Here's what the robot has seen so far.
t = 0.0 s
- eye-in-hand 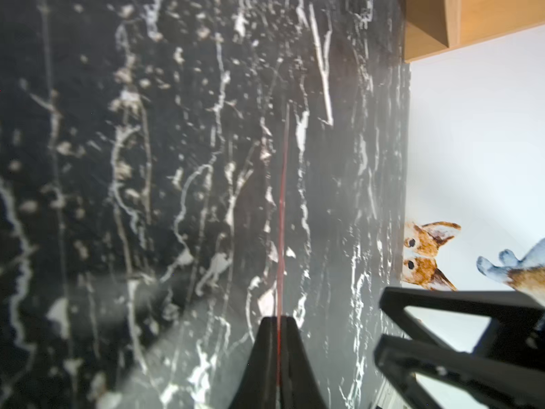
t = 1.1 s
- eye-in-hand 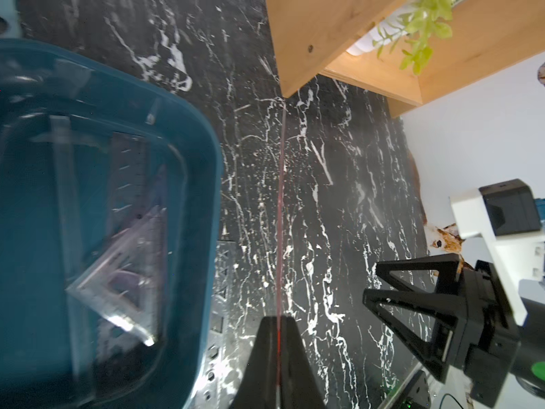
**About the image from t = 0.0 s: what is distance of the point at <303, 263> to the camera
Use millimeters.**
Approximately 170 millimeters.

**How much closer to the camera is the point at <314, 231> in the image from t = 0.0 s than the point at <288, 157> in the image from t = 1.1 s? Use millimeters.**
165 millimeters.

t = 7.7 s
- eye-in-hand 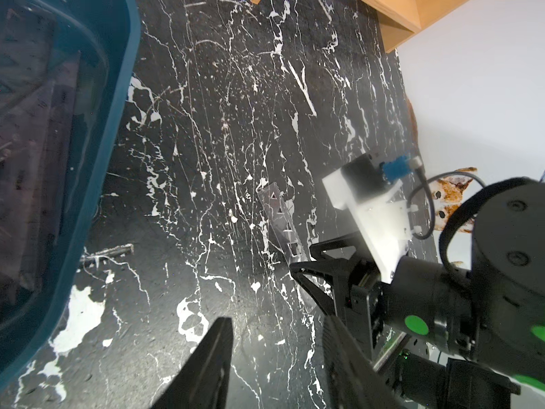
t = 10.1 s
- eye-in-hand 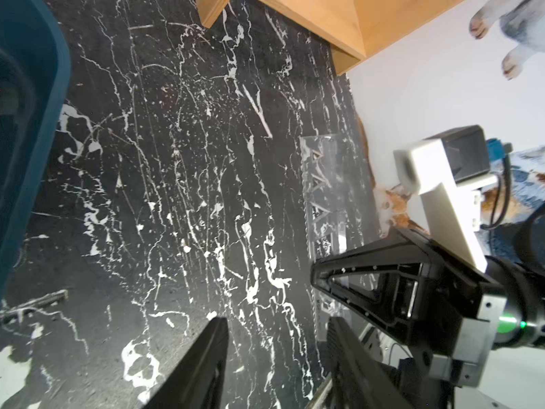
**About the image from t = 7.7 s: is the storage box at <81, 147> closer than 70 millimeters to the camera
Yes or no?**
No.

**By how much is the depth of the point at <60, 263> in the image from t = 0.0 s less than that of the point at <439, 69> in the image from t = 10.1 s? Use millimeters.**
423 millimeters.

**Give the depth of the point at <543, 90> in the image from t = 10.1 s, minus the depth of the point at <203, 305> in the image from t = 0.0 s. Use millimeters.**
299 millimeters.

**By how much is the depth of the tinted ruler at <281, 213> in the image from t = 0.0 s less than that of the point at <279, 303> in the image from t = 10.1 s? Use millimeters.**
172 millimeters.

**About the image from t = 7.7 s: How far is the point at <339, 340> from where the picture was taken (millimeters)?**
Approximately 77 millimeters.

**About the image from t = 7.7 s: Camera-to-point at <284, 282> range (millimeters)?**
Approximately 276 millimeters.

